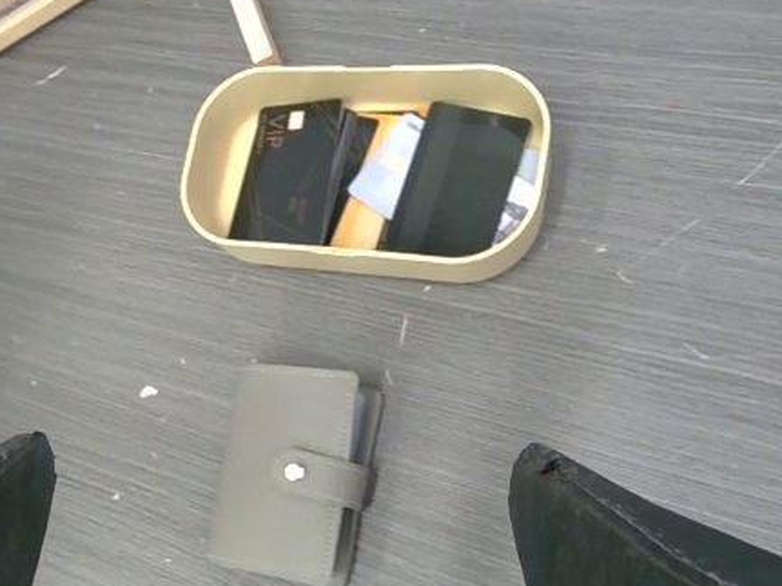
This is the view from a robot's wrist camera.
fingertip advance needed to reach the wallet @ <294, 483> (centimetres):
11.9
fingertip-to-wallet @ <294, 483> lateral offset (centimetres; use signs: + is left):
-0.4
